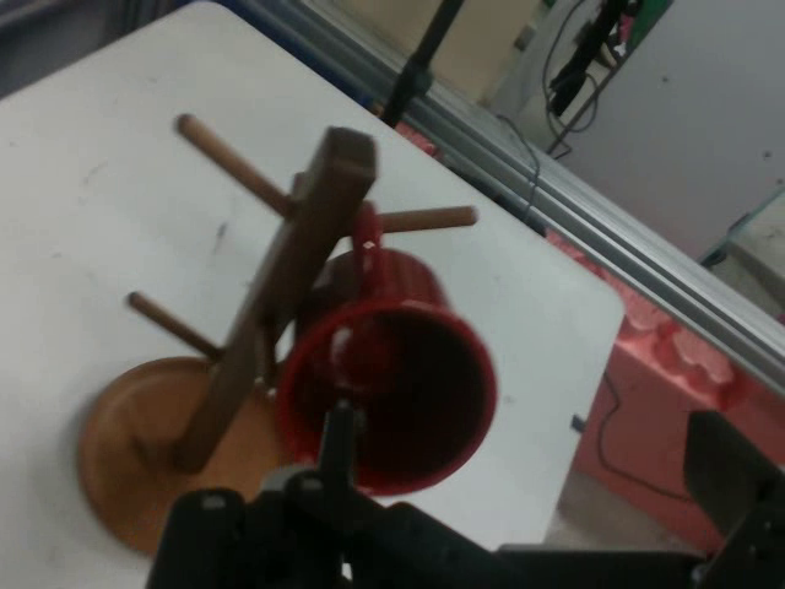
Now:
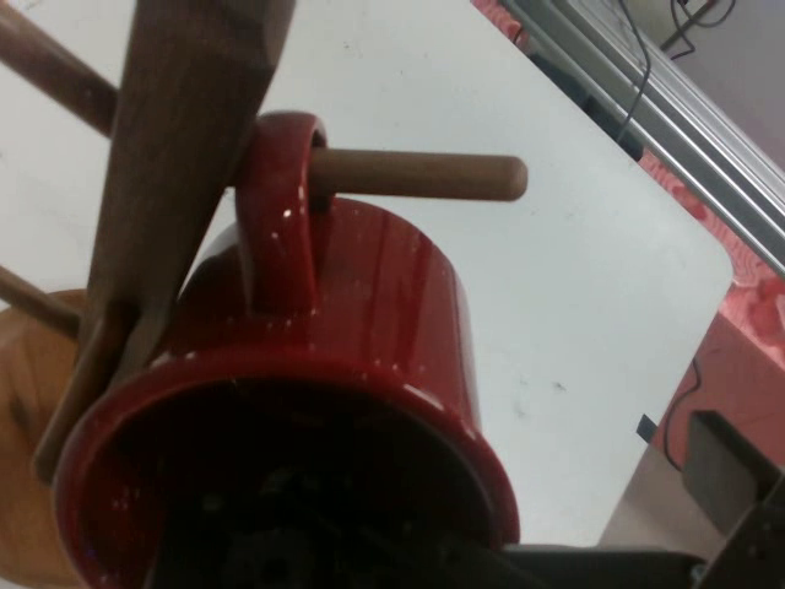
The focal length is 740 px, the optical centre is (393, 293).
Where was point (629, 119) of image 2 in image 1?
[530, 207]
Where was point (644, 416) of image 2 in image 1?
[575, 415]
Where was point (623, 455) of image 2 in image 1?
[565, 446]
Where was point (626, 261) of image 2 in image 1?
[544, 307]
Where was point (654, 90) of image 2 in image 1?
[545, 183]
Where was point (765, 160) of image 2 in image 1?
[640, 226]
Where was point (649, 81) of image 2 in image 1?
[540, 177]
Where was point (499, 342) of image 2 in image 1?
hidden
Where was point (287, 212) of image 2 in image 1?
[372, 242]
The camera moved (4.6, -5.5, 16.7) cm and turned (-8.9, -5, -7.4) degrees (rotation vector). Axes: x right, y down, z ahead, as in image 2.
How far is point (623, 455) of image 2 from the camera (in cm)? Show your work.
Match in image 1: (565, 446)
Lens distortion: small
Corrected for the turn = (565, 446) rotated by (8.9, 5, 7.4) degrees = (616, 356)
Shift in y = 356 - 455 = -99 px
Pixels from centre = 356 - 293 = 63 px
Depth = (focal length * move down - pixels from centre * move ahead) / shift = (740 * (-5.5) - 63 * 16.7) / (-99) = (-4070 - 1052.1) / (-99) = -5122.1 / (-99) = 51.7 cm
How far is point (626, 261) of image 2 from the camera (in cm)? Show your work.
Match in image 1: (544, 307)
Lens distortion: small
Corrected for the turn = (544, 307) rotated by (8.9, 5, 7.4) degrees = (618, 215)
Shift in y = 215 - 261 = -46 px
Pixels from centre = 215 - 293 = -78 px
Depth = (focal length * move down - pixels from centre * move ahead) / shift = (740 * (-5.5) - (-78) * 16.7) / (-46) = (-4070 - (-1302.6)) / (-46) = -2767.4 / (-46) = 60.2 cm
